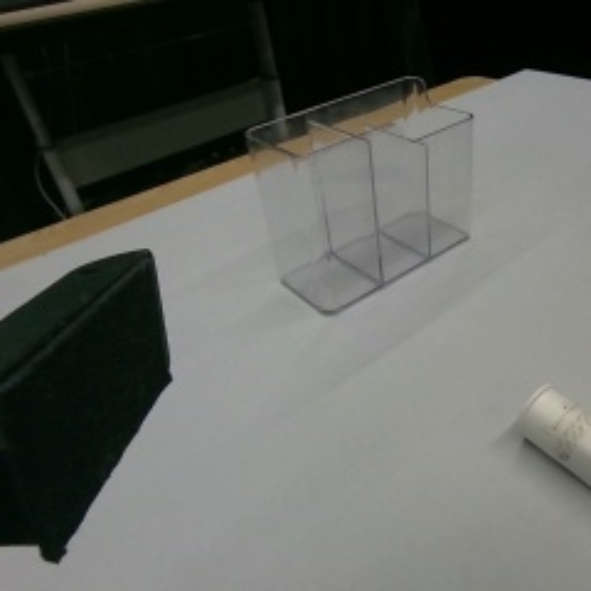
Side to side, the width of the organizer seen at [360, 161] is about 13 cm.
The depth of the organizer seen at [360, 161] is 28 cm.
